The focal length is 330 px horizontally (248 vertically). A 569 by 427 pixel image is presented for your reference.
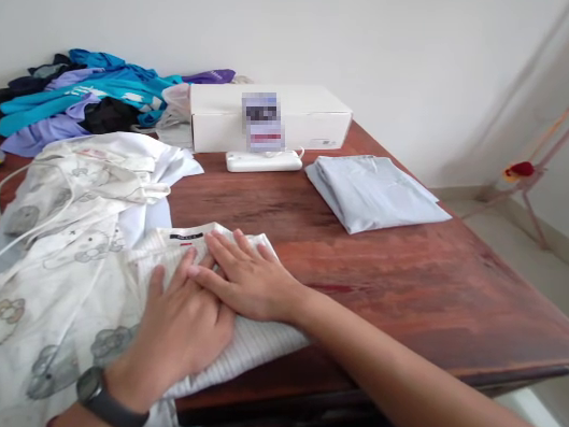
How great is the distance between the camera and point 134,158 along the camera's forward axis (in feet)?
1.87

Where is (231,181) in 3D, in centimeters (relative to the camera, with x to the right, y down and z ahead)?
(-10.1, -8.0, 62.9)

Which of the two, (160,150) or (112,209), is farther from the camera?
(160,150)

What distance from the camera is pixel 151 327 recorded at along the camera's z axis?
0.37 meters

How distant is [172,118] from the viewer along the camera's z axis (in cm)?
75.8

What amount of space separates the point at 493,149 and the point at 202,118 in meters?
1.47

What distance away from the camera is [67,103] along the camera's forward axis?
0.61m

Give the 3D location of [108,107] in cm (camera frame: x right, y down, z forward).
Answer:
(-40.0, -30.8, 66.4)

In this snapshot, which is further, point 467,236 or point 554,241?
point 554,241

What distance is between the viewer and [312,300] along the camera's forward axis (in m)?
0.39

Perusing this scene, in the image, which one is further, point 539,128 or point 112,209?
point 539,128

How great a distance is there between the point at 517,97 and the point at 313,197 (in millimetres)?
1263

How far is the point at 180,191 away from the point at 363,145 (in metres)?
0.46

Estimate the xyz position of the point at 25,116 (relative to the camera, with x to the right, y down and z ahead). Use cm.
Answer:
(-54.5, -25.7, 60.2)

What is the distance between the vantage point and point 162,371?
0.34 m

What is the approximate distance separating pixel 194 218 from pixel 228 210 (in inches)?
2.30

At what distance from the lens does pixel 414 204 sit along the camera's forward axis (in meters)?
0.59

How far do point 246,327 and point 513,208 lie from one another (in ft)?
5.42

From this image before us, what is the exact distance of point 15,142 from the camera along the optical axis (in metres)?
0.62

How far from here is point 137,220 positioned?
0.51m

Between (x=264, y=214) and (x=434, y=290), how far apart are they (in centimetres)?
26.4

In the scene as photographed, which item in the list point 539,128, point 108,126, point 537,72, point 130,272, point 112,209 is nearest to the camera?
point 130,272

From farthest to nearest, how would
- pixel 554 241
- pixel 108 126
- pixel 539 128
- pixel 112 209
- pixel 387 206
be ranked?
pixel 554 241 → pixel 539 128 → pixel 108 126 → pixel 387 206 → pixel 112 209
